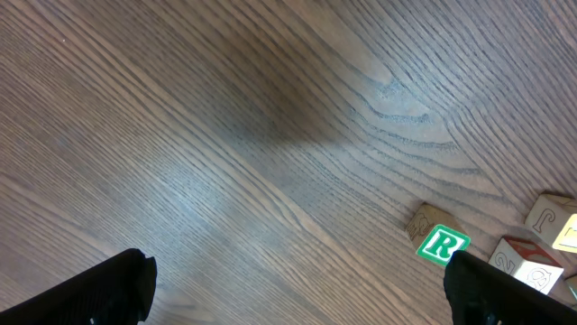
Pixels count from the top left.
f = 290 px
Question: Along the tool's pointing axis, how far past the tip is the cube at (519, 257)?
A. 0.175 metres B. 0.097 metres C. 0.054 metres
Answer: B.

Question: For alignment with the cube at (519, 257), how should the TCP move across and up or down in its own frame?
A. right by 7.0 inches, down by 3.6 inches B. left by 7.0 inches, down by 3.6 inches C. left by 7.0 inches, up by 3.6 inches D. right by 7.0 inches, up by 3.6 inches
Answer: A.

